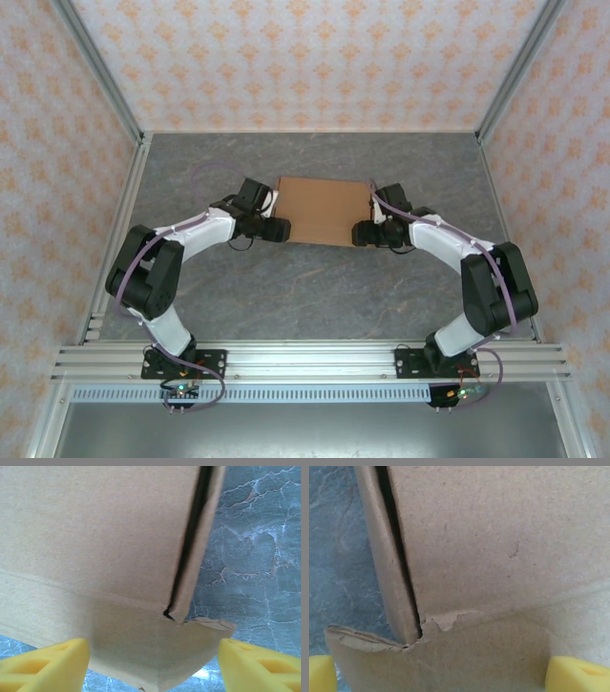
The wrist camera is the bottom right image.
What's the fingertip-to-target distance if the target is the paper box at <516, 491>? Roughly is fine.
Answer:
That's about 6 cm.
